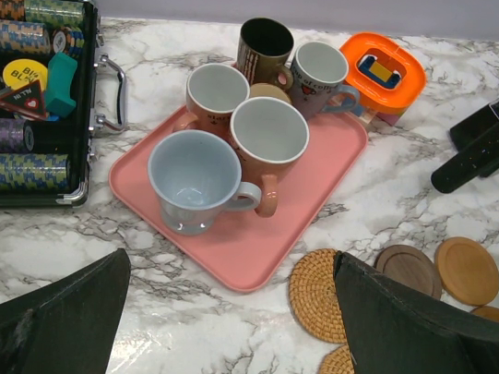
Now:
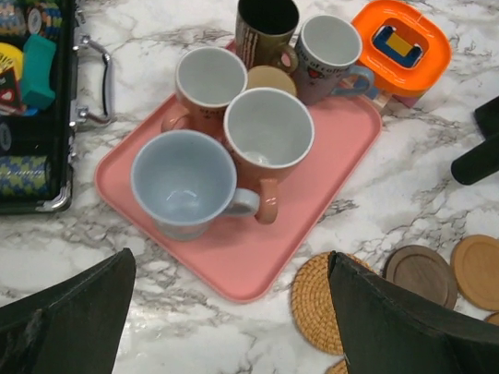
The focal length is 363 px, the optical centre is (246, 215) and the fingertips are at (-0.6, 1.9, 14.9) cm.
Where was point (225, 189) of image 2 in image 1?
[231, 181]
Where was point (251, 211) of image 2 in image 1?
[253, 202]
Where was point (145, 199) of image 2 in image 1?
[160, 188]
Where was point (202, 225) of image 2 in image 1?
[211, 215]
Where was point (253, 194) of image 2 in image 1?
[255, 187]
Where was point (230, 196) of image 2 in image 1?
[235, 187]
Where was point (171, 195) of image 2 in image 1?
[182, 186]
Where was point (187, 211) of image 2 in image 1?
[197, 199]
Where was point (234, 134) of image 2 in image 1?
[239, 134]
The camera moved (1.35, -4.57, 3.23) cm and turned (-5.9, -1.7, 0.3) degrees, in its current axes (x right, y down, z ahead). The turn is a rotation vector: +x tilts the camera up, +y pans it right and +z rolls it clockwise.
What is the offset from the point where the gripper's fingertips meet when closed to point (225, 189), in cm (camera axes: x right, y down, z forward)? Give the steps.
Same point in image 1: (231, 181)
Lens distortion: small
With the camera's turn undone = (231, 181) rotated by (5.9, 1.7, -0.3) degrees = (241, 143)
Parallax in y = 143 - 189 = -46 px
Pixels from centre = 143 - 215 = -72 px
Depth = (focal length × move down - pixels from centre × move ahead) / parallax = (363 × (-4.57) - (-72) × 3.23) / (-46) = (-1658.91 - (-232.56)) / (-46) = -1426.35 / (-46) = 31.0 cm
Right of the camera = (x - centre x) × depth / focal length = (225 - 246) × 31.0 / 363 = -1.8 cm
Down from the camera = (y - centre y) × depth / focal length = (189 - 215) × 31.0 / 363 = -2.2 cm
Offset = (right, down, depth) - fingertips = (-1.8, -2.2, 31.0) - (-0.6, 1.9, 14.9) = (-1.2, -4.1, 16.1) cm
If I closed now, would that point be between the fingertips? no
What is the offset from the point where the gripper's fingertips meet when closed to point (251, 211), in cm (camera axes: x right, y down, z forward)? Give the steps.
Same point in image 1: (253, 202)
Lens distortion: small
With the camera's turn undone = (253, 202) rotated by (5.9, 1.7, -0.3) degrees = (264, 164)
Parallax in y = 164 - 211 = -47 px
Pixels from centre = 164 - 215 = -51 px
Depth = (focal length × move down - pixels from centre × move ahead) / parallax = (363 × (-4.57) - (-51) × 3.23) / (-47) = (-1658.91 - (-164.73)) / (-47) = -1494.18 / (-47) = 31.8 cm
Right of the camera = (x - centre x) × depth / focal length = (251 - 246) × 31.8 / 363 = 0.4 cm
Down from the camera = (y - centre y) × depth / focal length = (211 - 215) × 31.8 / 363 = -0.4 cm
Offset = (right, down, depth) - fingertips = (0.4, -0.4, 31.8) - (-0.6, 1.9, 14.9) = (1.0, -2.3, 16.9) cm
If I closed now, would that point be between the fingertips? no
